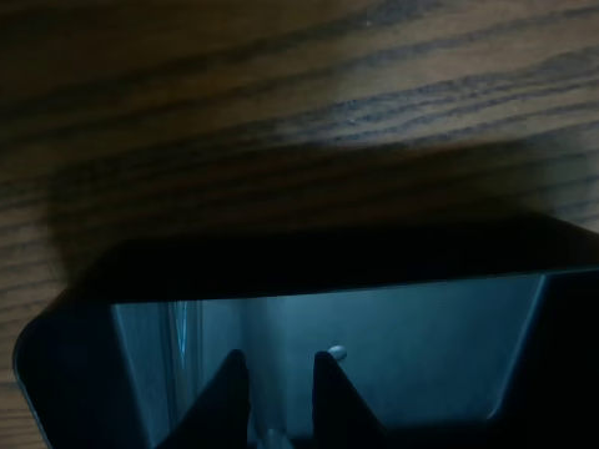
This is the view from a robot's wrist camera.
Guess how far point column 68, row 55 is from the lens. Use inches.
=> 4.1 inches.
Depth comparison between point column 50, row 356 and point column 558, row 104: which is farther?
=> Point column 558, row 104.
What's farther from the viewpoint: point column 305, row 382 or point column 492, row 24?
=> Point column 305, row 382.
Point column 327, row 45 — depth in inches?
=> 4.5 inches.
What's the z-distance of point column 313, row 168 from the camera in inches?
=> 5.1 inches.
